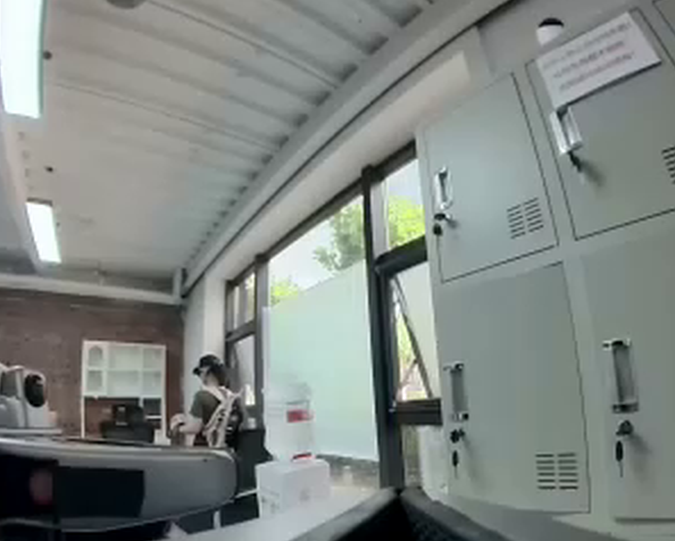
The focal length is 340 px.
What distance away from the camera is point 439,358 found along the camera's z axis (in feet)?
2.03

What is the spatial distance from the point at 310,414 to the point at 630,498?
59.30 inches

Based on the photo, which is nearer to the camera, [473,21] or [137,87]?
[473,21]

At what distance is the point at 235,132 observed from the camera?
7.619 feet

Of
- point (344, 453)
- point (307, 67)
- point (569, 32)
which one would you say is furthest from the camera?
point (344, 453)

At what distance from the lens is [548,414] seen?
17.69 inches

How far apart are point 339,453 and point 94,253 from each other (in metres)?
3.58

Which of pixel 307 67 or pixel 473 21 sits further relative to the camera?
pixel 307 67

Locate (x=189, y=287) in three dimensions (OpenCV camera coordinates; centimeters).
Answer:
(-187.6, 18.5, 433.1)

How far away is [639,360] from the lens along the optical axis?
1.181 ft

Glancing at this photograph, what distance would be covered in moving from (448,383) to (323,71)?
1.89 m

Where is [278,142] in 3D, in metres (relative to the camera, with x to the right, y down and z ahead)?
(-0.430, -0.907, 2.438)

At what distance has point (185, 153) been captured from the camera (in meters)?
2.47

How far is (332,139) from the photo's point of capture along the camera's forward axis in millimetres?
2099

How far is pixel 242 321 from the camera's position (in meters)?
3.66

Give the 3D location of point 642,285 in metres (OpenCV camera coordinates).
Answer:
(0.438, 0.008, 0.381)

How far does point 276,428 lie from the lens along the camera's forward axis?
157.4 cm

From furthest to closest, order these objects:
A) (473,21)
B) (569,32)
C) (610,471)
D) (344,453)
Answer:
(344,453), (473,21), (569,32), (610,471)

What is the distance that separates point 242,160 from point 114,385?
10.089ft

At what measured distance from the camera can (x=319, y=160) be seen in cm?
219.1

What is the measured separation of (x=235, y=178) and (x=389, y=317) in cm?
178.1

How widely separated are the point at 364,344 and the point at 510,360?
152.3cm
